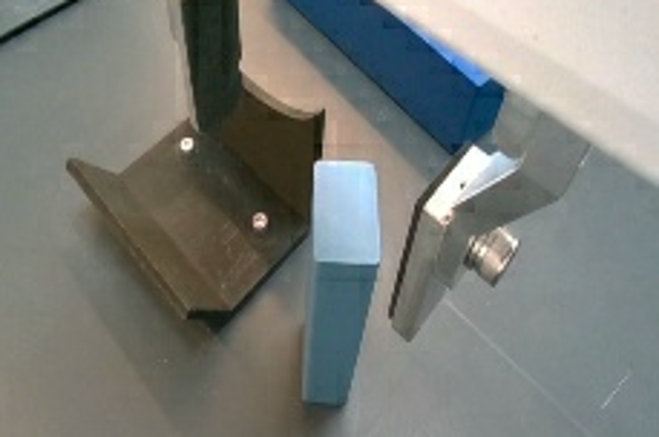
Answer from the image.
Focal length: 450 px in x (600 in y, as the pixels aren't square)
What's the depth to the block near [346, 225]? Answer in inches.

I'd say 6.9 in.

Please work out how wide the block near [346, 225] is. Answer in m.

It's about 0.025 m across.

